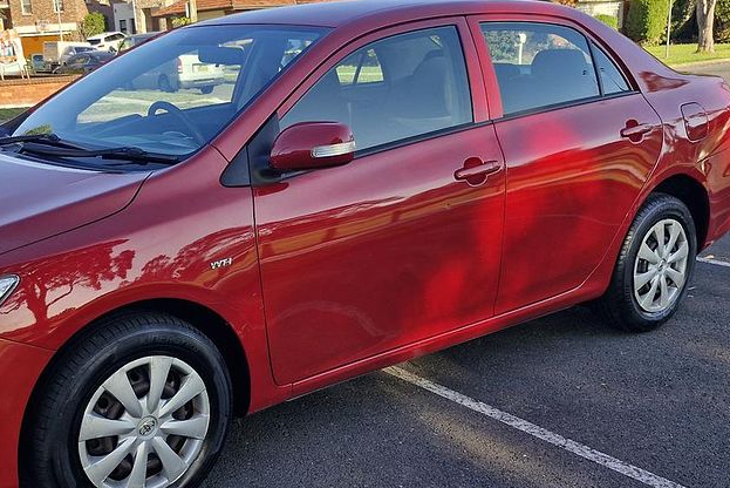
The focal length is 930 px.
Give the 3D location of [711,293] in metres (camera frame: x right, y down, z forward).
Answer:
(2.09, 0.31, 6.04)

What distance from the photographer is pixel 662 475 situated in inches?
144

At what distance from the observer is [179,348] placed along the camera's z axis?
10.2ft

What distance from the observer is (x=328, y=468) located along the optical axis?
3.59 metres

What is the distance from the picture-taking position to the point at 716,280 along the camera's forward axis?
6.33 meters

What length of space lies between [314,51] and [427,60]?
608 millimetres

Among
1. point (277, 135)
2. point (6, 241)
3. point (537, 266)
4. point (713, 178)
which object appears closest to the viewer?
point (6, 241)

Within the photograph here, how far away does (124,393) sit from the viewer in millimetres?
2975

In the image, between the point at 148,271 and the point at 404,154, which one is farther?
the point at 404,154

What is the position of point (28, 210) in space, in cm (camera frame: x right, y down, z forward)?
(-110, -11, 296)

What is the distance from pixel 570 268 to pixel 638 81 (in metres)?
1.08

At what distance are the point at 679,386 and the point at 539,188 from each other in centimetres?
116

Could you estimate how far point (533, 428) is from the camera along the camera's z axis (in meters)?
4.01

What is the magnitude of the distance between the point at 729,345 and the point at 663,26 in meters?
40.7

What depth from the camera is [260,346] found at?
3.36 m

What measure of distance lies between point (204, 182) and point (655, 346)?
2830mm

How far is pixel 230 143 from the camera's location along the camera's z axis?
334cm

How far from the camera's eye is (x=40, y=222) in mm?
2892

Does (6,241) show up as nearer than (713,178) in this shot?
Yes

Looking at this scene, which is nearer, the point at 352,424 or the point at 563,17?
the point at 352,424

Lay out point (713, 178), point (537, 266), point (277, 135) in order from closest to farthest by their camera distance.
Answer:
1. point (277, 135)
2. point (537, 266)
3. point (713, 178)

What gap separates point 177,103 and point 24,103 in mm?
19134

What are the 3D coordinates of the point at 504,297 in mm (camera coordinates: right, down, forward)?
(614, 241, 4299)
